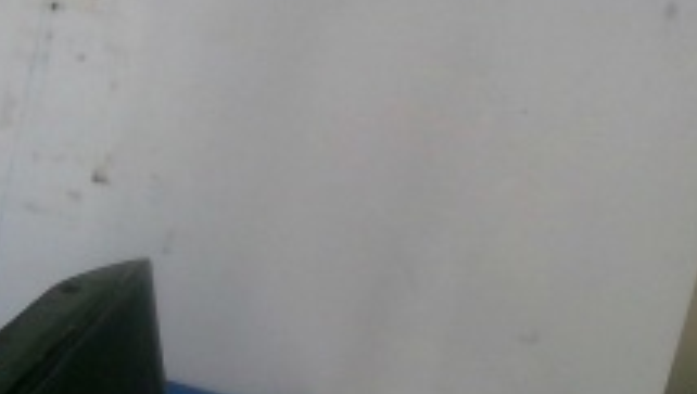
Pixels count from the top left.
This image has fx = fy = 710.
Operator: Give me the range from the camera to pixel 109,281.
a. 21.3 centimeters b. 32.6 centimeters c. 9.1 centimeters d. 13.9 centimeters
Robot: c.
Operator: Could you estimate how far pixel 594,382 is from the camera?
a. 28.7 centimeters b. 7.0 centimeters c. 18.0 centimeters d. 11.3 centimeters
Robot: a.
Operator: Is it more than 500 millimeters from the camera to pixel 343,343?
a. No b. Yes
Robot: a.
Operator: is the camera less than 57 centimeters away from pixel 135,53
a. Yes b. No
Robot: a.
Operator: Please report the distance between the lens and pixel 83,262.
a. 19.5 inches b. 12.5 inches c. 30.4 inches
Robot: b.
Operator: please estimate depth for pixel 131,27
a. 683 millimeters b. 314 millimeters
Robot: b.
